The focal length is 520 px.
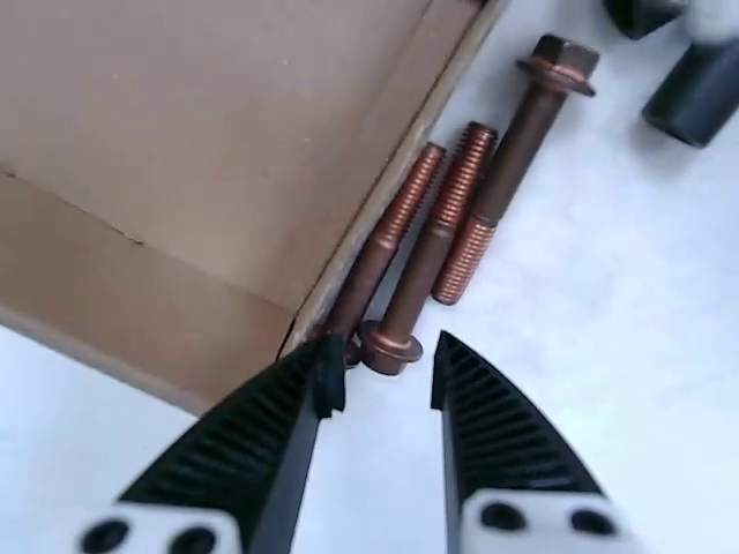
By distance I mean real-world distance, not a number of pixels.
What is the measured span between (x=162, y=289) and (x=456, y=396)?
8.8 centimetres

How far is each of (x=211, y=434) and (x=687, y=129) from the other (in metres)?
0.125

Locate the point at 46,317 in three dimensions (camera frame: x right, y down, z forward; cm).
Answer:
(-7.2, 0.9, 11.7)

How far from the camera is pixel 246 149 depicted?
148 mm

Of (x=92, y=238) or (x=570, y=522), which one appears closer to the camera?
(x=570, y=522)

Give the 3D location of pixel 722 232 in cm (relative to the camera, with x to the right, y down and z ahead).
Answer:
(10.0, -1.3, 14.9)

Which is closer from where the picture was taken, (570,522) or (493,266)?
(570,522)

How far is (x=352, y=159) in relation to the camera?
14.6 cm

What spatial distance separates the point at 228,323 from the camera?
147 millimetres

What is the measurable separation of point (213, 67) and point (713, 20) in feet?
0.403

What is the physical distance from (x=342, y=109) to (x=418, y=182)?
0.095 ft

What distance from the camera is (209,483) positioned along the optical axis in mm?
83

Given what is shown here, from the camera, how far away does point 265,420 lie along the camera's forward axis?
0.323ft

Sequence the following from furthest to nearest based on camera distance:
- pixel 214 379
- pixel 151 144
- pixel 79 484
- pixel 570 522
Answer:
pixel 79 484 > pixel 151 144 > pixel 214 379 > pixel 570 522

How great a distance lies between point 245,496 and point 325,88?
0.103 m

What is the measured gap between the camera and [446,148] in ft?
0.476

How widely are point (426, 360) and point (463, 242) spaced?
0.046 metres

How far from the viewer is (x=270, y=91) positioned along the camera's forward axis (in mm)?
141

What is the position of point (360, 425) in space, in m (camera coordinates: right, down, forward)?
(-0.003, 0.052, 0.183)

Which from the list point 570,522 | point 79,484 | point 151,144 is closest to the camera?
point 570,522

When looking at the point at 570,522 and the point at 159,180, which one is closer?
the point at 570,522

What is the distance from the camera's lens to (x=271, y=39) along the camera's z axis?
0.448 ft

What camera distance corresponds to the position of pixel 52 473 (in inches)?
7.89
